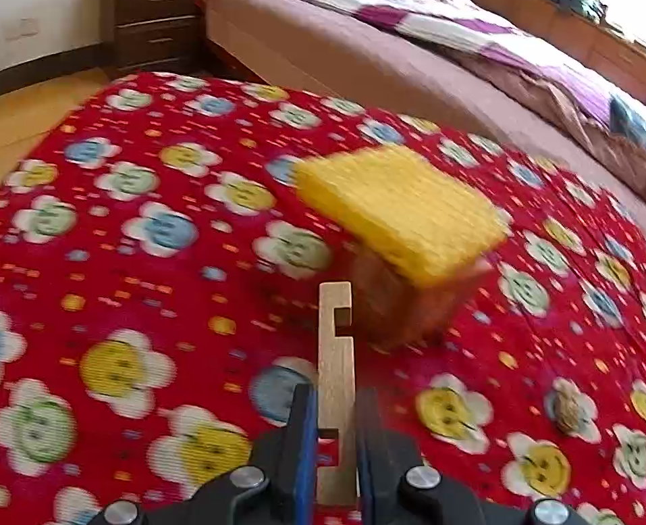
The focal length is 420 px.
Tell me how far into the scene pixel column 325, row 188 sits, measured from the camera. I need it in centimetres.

approx. 17.2 cm

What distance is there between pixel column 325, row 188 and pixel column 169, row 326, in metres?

approx. 0.091 m

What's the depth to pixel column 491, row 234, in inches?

approx. 6.9 in

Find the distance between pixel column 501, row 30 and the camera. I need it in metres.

approx. 1.652 m

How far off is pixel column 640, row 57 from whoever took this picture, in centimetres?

approx. 202.1 cm

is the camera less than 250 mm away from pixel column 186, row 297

yes

